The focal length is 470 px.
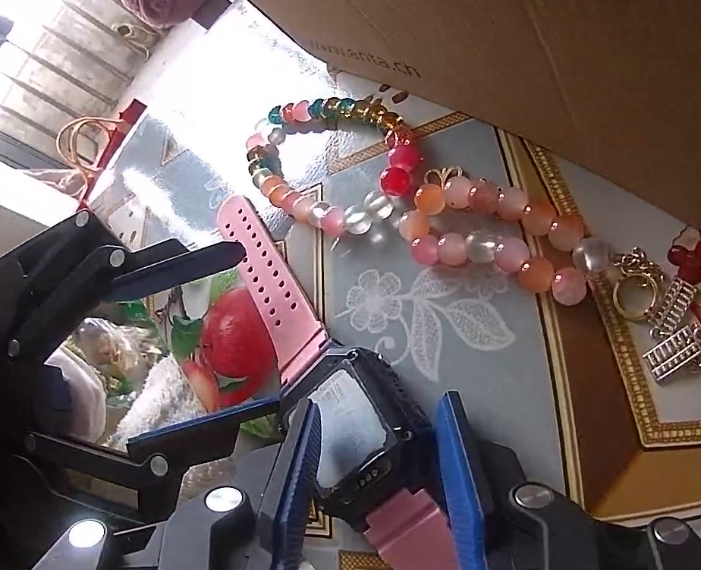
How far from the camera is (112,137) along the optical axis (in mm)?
1195

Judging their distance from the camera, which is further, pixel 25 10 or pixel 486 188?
pixel 25 10

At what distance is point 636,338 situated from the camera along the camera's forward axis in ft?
0.327

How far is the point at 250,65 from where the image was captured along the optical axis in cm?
25.7

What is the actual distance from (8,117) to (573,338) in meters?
2.569

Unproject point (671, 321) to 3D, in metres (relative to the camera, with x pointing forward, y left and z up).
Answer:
(0.095, -0.079, -0.008)

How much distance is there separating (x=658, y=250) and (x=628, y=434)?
4.8cm

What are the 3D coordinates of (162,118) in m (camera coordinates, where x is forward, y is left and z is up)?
(0.309, 0.139, 0.123)

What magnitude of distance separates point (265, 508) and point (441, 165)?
0.118m

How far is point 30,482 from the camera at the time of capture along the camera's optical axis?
13.3 centimetres

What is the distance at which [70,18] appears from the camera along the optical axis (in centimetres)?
170.8

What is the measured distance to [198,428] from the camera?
14.3cm

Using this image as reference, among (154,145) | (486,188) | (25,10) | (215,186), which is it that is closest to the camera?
(486,188)

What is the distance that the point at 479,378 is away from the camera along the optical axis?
12.2 centimetres

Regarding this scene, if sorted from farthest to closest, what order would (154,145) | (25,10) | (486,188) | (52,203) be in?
(25,10)
(52,203)
(154,145)
(486,188)

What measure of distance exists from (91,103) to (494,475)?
2.540m

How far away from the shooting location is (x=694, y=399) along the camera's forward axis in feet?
0.283

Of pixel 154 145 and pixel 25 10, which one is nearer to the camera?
pixel 154 145

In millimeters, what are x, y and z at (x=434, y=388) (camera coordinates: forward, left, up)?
(128, -24, -29)

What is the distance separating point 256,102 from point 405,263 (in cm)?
14.6

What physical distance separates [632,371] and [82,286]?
183 millimetres

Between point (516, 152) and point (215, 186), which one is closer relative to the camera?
point (516, 152)

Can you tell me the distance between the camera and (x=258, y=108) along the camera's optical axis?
233 mm
